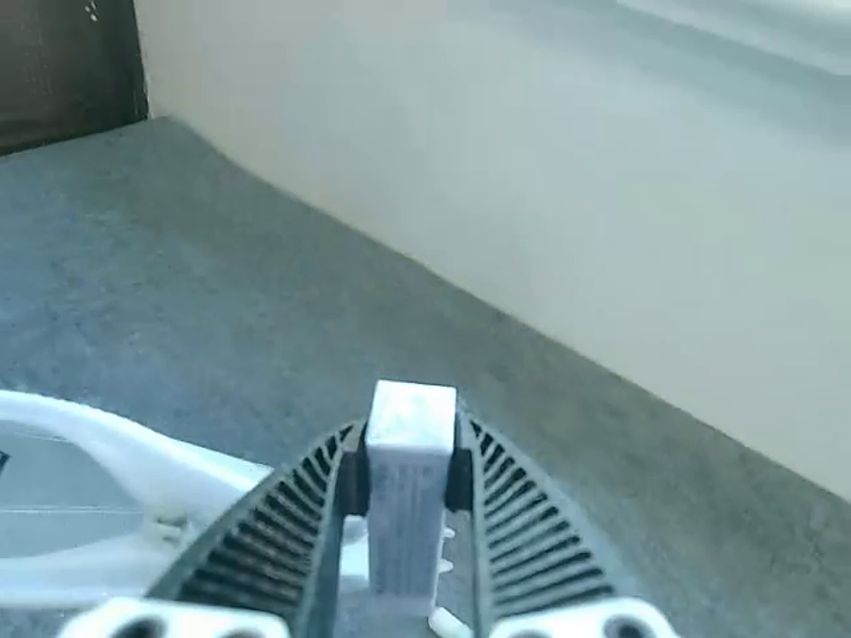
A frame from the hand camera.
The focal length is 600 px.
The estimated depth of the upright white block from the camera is 123 millimetres.
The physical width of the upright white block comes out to 16 millimetres.
